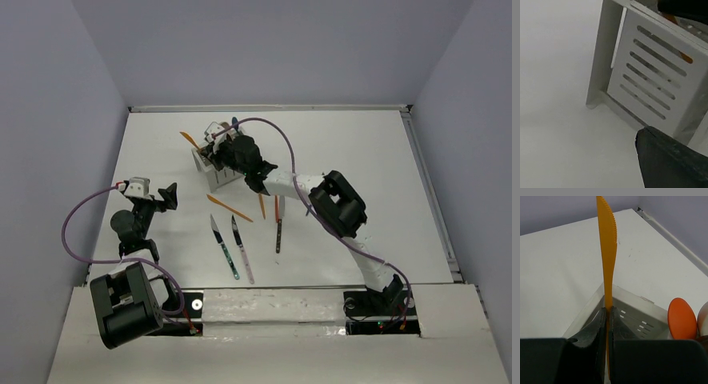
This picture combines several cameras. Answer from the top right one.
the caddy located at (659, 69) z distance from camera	10.8 in
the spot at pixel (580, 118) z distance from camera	13.4 in
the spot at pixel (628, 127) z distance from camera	13.6 in
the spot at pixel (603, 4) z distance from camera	10.6 in
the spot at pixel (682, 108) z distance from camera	11.0 in
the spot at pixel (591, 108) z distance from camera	13.9 in
